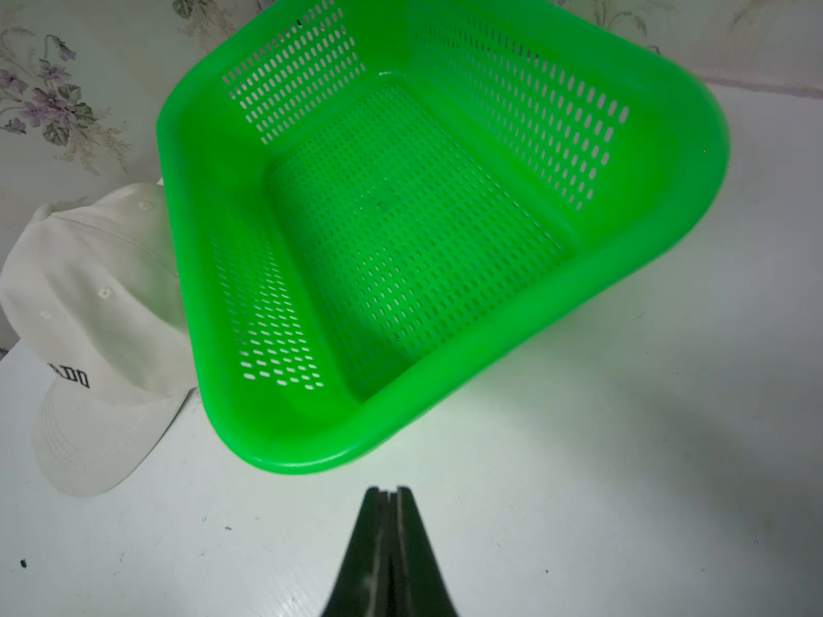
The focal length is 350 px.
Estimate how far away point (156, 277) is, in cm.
25.1
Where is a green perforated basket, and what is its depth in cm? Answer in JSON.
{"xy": [428, 166], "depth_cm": 30.8}
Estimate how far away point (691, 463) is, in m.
0.178
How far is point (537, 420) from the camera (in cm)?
20.8
